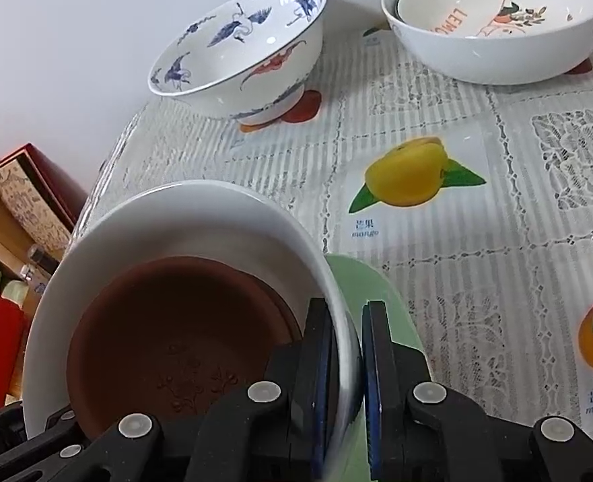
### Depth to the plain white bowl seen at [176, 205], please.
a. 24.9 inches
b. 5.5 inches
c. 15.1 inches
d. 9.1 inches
b

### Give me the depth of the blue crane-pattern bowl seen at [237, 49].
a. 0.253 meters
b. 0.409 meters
b

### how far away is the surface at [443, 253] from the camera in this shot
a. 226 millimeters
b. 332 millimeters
a

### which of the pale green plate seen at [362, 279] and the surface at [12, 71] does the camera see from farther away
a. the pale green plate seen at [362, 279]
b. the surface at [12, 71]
b

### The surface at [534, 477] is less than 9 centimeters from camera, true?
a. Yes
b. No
a

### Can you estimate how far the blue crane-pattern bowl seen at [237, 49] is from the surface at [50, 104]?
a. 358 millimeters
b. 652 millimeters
a

